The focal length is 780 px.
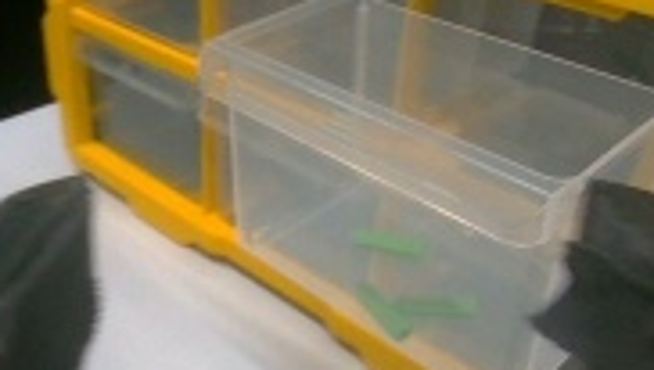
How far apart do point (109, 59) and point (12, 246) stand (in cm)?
40.1

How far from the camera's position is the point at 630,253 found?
0.289 ft

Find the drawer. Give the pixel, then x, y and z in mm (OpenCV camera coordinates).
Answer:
(447, 152), at (29, -8, 194)

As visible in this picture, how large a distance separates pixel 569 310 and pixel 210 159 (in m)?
0.351

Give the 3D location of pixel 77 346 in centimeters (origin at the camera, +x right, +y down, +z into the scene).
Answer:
(-2.9, 1.8, 8.7)

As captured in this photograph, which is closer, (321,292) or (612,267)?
(612,267)

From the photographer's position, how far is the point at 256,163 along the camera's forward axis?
9.89 inches

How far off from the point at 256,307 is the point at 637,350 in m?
0.351

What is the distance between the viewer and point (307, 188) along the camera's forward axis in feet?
0.782

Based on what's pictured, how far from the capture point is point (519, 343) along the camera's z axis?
208mm

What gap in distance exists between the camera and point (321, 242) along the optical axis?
9.67 inches

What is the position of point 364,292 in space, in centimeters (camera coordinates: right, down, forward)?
(1.1, 3.3, 23.9)

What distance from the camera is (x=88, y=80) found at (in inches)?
19.64

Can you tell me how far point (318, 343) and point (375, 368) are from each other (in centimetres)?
3.5

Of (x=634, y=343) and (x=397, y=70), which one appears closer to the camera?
(x=634, y=343)

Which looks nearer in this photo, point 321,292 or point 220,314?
point 321,292

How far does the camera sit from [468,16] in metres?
0.303

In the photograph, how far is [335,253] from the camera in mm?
243
